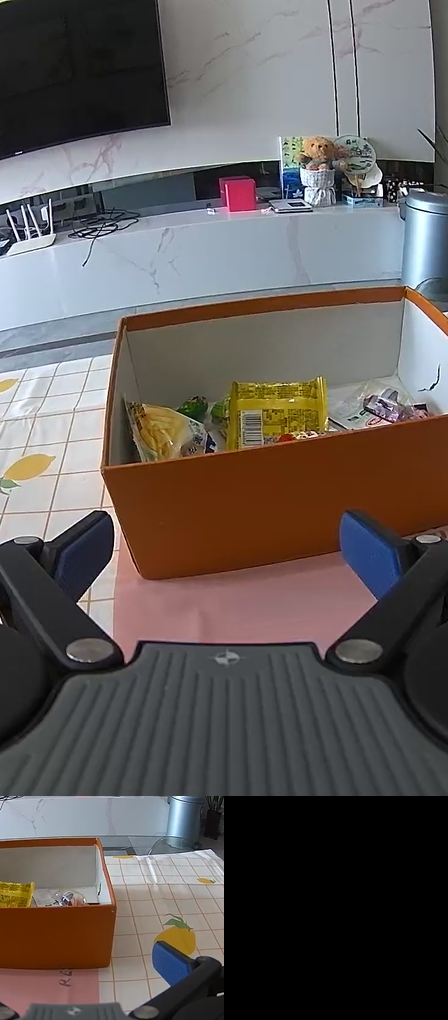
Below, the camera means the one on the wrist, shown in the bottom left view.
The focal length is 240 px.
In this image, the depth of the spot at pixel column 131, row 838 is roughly 1.778 metres.
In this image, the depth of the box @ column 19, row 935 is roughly 0.300 metres.
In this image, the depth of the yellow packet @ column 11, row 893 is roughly 0.399 metres.
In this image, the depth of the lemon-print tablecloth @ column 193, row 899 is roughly 0.516 metres.
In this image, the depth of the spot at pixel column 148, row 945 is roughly 0.404 metres.
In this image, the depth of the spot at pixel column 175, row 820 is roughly 1.617 metres.
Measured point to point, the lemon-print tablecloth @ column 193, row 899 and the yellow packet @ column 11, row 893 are 0.369 metres apart.
